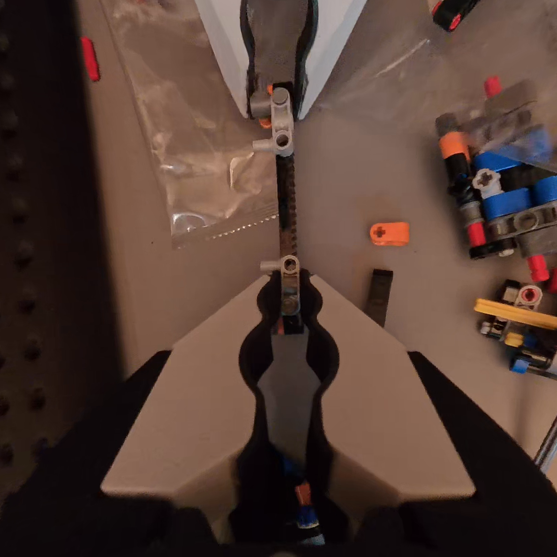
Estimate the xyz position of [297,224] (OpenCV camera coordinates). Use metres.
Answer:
(0.010, -0.023, 0.174)

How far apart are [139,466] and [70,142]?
184mm

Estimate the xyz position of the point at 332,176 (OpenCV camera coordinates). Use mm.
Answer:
(25, -44, 173)

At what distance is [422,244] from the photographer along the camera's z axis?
158 mm

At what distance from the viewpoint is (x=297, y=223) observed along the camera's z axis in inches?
6.86

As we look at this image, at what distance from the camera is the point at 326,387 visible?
0.08 metres

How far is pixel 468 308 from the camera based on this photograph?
0.15 meters

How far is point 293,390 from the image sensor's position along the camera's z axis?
16.1 cm

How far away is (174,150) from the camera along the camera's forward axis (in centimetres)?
19.8

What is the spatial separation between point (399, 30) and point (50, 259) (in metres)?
0.19

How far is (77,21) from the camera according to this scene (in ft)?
0.74

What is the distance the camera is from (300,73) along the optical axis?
154 millimetres

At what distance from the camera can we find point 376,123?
0.17 metres

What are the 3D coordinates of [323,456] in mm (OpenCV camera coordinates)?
(9, 34, 68)

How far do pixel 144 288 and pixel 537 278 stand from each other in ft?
0.55
